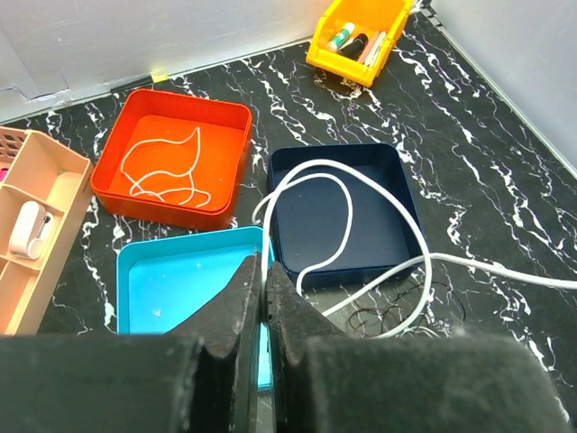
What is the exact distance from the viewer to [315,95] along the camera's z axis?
0.67 m

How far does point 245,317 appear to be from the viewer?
87mm

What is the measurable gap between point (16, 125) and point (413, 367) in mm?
721

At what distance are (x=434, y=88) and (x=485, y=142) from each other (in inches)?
5.22

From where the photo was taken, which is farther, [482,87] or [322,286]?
[482,87]

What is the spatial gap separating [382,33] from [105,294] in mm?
637

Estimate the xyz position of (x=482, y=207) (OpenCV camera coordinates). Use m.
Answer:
(0.289, -0.014, 0.593)

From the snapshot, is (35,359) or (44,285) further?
(44,285)

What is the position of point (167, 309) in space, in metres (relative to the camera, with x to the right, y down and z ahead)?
(-0.150, 0.116, 0.474)

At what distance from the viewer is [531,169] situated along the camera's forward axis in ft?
2.08

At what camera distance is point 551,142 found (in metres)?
0.68

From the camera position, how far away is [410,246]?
0.54 metres

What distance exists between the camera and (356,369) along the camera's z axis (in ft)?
0.10

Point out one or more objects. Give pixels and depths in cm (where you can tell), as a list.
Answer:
- white cable (426, 259)
- yellow bin (357, 35): 72.0 cm
- thin white cord (164, 170)
- dark blue tray (377, 163): 59.3 cm
- orange tray (119, 163): 56.2 cm

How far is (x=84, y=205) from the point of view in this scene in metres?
0.52

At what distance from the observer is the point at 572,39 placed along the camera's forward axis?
615mm

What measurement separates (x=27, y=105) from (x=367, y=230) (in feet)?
1.86

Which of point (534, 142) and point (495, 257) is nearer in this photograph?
point (495, 257)
